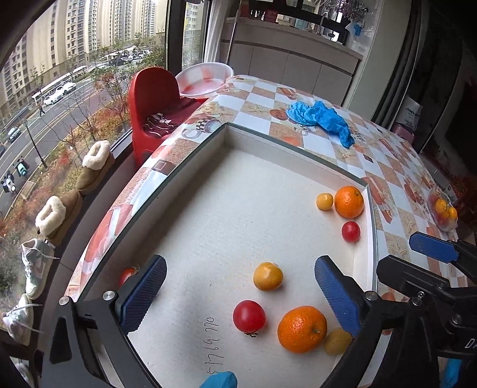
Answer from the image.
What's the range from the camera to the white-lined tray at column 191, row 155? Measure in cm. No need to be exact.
Maybe 18 centimeters.
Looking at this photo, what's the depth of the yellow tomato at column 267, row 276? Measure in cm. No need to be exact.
13 centimeters from the camera.
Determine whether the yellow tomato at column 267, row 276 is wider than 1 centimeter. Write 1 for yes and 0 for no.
1
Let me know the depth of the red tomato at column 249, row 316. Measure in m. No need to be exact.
I'd say 0.11 meters.
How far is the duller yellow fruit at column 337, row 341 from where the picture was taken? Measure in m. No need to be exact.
It's about 0.10 meters away.
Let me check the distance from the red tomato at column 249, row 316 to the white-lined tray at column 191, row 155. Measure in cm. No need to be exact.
approx 16 centimeters
